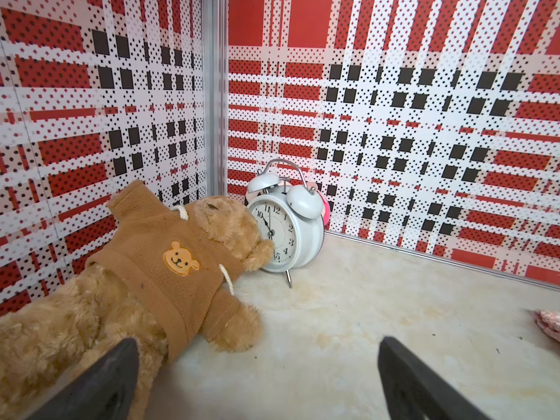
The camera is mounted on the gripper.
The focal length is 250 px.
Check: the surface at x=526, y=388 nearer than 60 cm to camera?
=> Yes.
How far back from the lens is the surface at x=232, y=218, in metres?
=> 0.288 m.
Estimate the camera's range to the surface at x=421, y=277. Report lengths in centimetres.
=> The surface at x=421, y=277 sits about 41.5 cm away.
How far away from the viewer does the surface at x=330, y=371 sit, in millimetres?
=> Roughly 254 mm from the viewpoint.
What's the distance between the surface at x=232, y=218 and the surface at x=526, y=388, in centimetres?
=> I'd say 34.0 cm.
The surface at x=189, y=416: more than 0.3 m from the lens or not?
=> No.
